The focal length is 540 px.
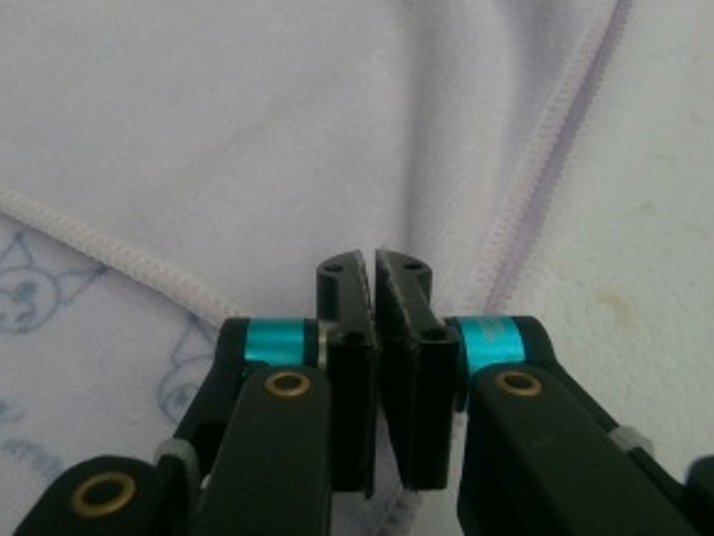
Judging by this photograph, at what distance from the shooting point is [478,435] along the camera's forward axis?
7.2 centimetres

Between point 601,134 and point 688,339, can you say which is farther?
point 601,134

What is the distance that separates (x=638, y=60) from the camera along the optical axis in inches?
7.13

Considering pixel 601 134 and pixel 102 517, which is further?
pixel 601 134

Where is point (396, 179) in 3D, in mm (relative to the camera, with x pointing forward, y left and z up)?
(148, -10, 24)

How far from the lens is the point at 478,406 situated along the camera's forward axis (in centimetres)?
7.1

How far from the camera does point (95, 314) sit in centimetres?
12.1

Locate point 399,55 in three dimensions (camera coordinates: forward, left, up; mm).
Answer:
(179, -13, 70)

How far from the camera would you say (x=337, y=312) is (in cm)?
8.8

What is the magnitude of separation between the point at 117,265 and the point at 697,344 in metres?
0.136

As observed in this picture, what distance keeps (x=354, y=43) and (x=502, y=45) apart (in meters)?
0.049

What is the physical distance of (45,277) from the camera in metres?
0.126

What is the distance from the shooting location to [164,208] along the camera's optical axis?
0.139m

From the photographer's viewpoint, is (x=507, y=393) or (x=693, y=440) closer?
(x=507, y=393)

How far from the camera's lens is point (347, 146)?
154 millimetres

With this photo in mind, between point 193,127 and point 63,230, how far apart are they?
49mm

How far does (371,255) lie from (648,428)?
2.70 inches
